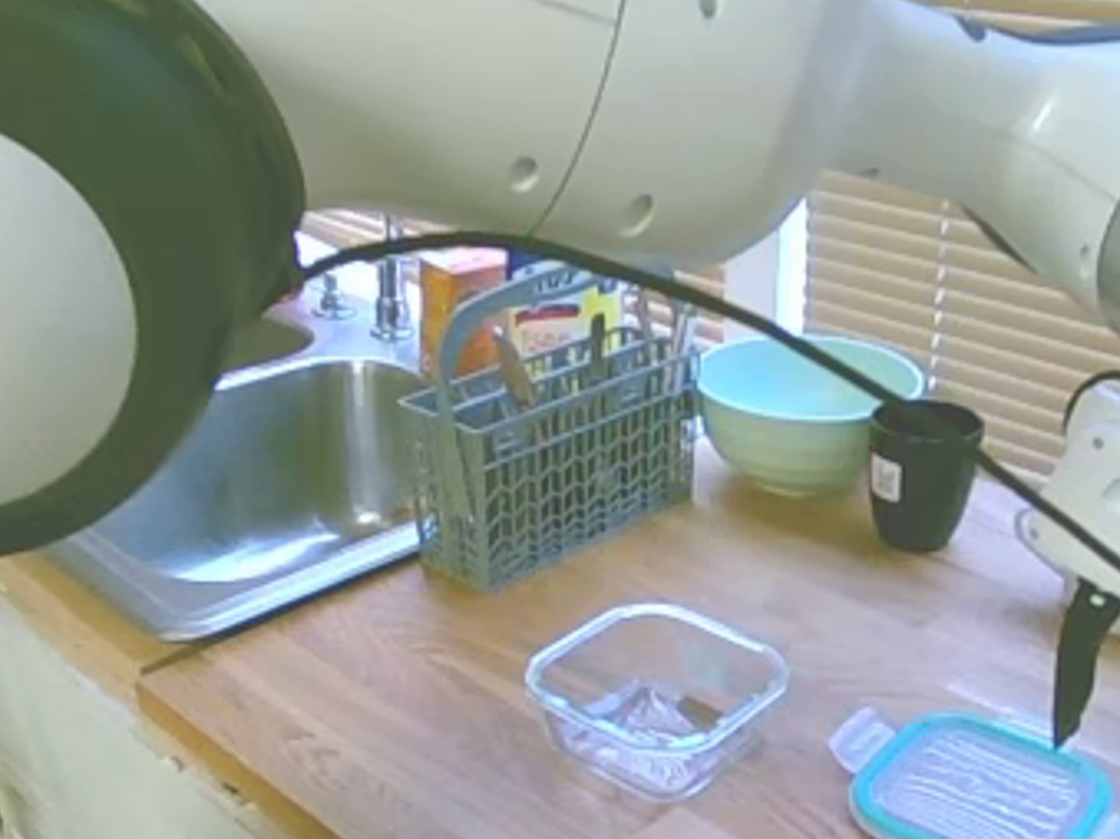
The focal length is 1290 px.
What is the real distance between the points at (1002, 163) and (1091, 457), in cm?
14.9
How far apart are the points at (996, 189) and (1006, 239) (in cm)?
2.2
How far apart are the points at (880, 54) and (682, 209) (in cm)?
15.7
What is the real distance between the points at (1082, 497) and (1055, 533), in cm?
2.3
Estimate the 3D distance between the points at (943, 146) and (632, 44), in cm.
21.6
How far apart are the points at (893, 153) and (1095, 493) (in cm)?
19.8
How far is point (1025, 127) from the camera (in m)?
0.473
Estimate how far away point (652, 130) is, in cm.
29.5
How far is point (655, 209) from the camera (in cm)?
31.3
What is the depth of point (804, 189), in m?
0.334
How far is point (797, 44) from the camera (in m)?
0.301
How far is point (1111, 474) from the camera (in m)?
0.568
